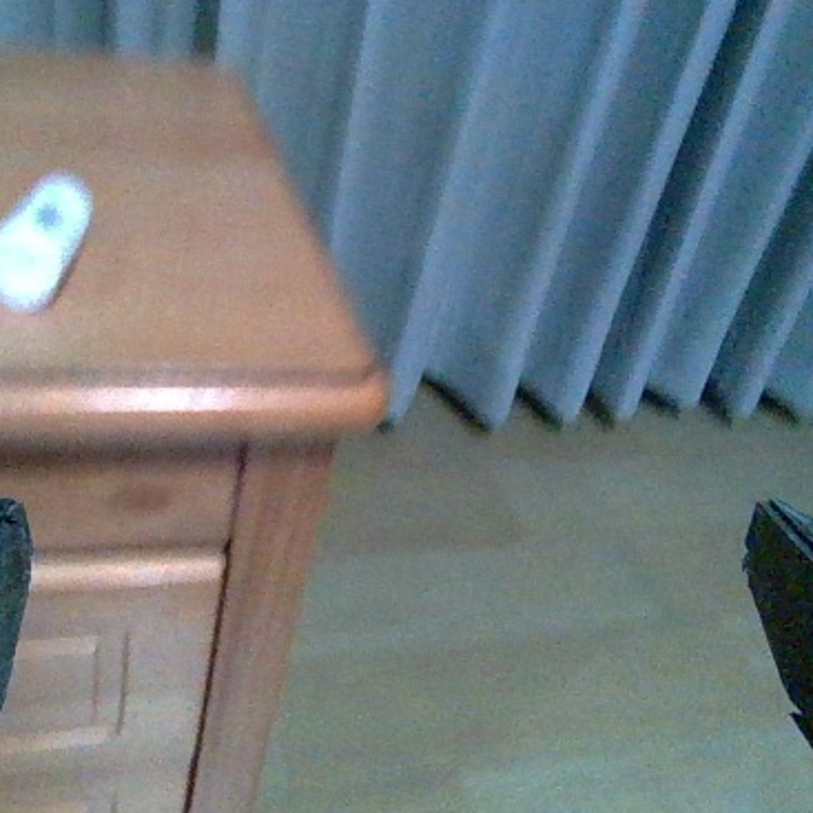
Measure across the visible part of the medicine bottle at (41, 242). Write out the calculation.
Actual size ≈ 3.0 cm
Endpoints: (5, 218), (71, 263)
Size in pixels = √((71 − 5)² + (263 − 218)²) = 80 px
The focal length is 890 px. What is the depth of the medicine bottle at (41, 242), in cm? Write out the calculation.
Distance = focal length × actual size ÷ size in pixels = 890 × 3.0 ÷ 80 = 33.4 cm
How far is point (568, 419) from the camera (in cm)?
118.9
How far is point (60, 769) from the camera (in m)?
0.444
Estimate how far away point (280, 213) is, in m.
0.456
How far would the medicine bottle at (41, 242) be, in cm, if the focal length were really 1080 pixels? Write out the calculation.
Distance = focal length × actual size ÷ size in pixels = 1080 × 3.0 ÷ 80 = 40.5 cm
